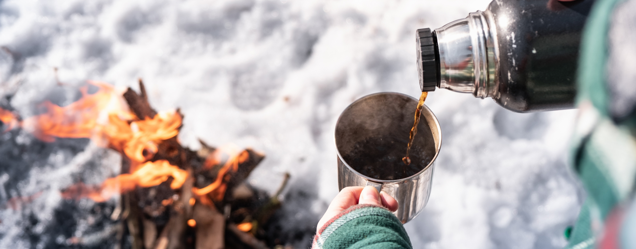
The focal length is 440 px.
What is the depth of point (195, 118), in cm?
68.4
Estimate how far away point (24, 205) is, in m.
0.636
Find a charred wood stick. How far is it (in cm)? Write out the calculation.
Pixel: (243, 172)
Opposite edges: (223, 200), (258, 152)
Size in the image = sqrt((258 - 223)^2 + (200 - 152)^2) = 59 px
Physical size ≈ 7.8 cm
Depth = focal length * physical size / size in the image = 440 * 7.8 / 59 = 58.2 cm
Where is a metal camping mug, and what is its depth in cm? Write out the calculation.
Pixel: (381, 125)
Opposite edges: (366, 96), (415, 216)
Size in the image = sqrt((415 - 366)^2 + (216 - 96)^2) = 130 px
Physical size ≈ 10.9 cm
Depth = focal length * physical size / size in the image = 440 * 10.9 / 130 = 36.9 cm
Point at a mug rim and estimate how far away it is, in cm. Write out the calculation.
Pixel: (391, 181)
Opposite edges: (334, 143), (441, 140)
Size in the image = sqrt((441 - 334)^2 + (143 - 140)^2) = 107 px
Physical size ≈ 8.2 cm
Depth = focal length * physical size / size in the image = 440 * 8.2 / 107 = 33.7 cm
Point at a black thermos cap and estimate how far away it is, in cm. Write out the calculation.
Pixel: (427, 60)
Opposite edges: (425, 29), (430, 91)
Size in the image = sqrt((430 - 425)^2 + (91 - 29)^2) = 62 px
Physical size ≈ 4.6 cm
Depth = focal length * physical size / size in the image = 440 * 4.6 / 62 = 32.6 cm
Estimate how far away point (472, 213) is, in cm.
60.2
